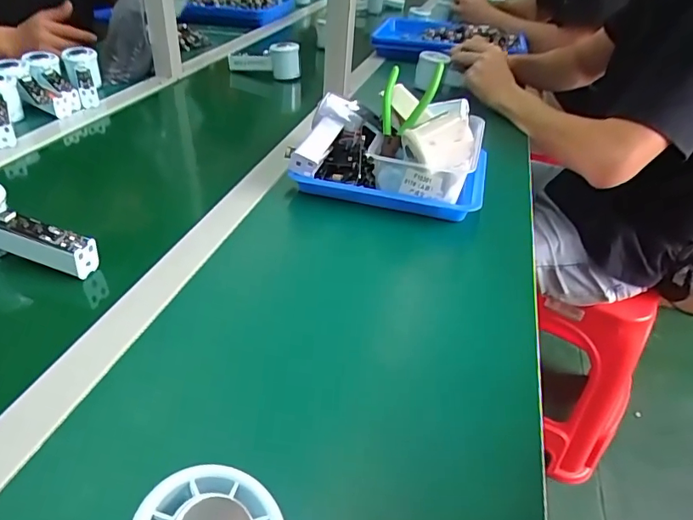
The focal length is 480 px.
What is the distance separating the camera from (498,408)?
651mm

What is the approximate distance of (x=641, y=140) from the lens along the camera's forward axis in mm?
642

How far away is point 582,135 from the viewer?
2.275 feet

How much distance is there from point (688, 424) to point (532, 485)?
992 millimetres

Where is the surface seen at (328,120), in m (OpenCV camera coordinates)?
(-0.024, -0.173, 0.597)

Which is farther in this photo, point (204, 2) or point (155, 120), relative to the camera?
point (204, 2)

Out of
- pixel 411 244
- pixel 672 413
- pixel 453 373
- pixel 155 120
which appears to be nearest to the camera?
pixel 411 244

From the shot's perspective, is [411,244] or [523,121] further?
[523,121]

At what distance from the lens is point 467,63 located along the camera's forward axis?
88.8 cm

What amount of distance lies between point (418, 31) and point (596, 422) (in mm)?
1005

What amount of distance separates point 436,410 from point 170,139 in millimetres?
710

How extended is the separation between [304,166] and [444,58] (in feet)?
1.66

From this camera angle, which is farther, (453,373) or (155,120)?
(155,120)

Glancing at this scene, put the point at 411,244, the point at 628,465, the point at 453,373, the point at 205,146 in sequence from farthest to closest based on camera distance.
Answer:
the point at 628,465 → the point at 205,146 → the point at 453,373 → the point at 411,244

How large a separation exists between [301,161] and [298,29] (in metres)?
1.18

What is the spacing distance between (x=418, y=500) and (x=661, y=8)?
812mm

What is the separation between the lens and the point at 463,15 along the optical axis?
1.46 m

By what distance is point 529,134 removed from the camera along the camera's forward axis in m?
0.75

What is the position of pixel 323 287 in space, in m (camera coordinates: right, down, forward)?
(-0.029, 0.033, 0.572)

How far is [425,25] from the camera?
125.5 centimetres

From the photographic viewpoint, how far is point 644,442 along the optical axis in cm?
132.4

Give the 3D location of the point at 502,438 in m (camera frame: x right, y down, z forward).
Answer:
(0.202, 0.234, 0.650)

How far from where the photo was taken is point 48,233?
41.0cm
